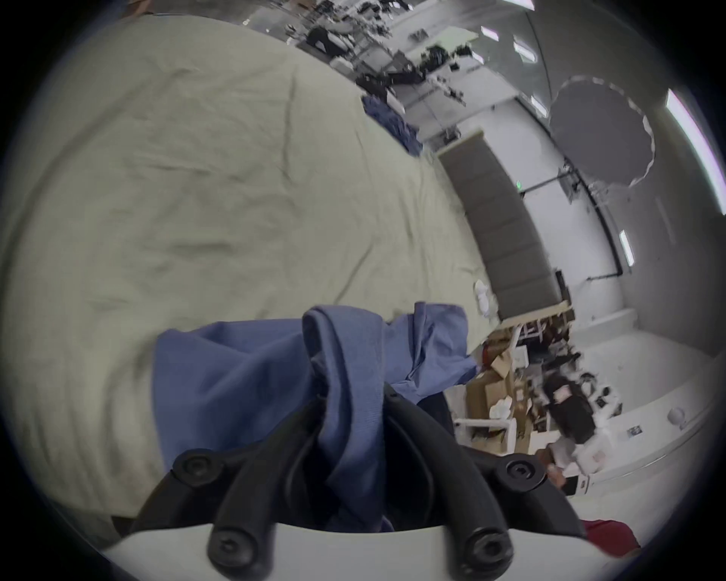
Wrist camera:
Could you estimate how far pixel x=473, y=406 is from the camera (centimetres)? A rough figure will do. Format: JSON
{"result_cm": 152}
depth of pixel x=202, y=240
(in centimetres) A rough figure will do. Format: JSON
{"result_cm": 15}
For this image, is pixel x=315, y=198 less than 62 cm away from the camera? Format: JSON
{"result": true}
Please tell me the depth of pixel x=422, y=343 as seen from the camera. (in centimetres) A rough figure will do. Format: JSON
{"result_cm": 26}
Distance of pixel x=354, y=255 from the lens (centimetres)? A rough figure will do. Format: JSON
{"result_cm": 29}
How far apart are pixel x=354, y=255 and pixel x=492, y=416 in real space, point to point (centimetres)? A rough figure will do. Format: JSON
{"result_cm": 185}
